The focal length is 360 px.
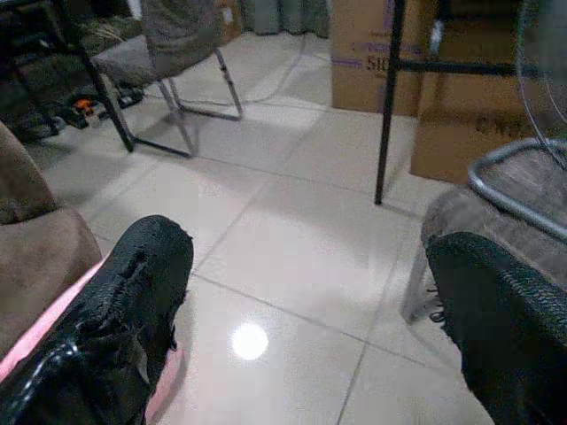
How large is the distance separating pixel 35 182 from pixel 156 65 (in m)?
0.72

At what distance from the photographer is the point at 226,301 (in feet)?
3.31

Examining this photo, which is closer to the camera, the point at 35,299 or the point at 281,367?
the point at 35,299

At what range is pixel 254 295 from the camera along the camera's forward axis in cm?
100.9

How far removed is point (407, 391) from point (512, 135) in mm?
756

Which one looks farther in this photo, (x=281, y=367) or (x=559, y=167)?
(x=281, y=367)

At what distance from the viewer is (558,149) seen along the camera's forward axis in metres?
0.66

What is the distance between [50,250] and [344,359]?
678 mm

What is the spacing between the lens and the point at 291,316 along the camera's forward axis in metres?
0.94

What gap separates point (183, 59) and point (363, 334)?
1176mm

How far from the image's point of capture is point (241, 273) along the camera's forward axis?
42.35 inches

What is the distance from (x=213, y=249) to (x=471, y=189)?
0.79m

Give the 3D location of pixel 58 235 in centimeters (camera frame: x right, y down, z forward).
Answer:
(-47.8, 5.3, 77.1)

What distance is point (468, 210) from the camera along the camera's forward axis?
586mm

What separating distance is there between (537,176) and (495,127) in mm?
484

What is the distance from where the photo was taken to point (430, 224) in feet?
2.04

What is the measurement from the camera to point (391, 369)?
31.99 inches

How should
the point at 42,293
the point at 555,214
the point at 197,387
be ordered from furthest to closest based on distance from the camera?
1. the point at 197,387
2. the point at 42,293
3. the point at 555,214

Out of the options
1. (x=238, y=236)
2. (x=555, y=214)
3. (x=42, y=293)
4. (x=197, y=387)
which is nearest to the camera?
(x=555, y=214)

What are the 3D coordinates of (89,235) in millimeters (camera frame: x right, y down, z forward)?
(-472, 63, 886)

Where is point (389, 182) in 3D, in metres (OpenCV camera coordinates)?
(0.383, -0.097, 1.283)

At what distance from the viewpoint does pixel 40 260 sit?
70.1 centimetres
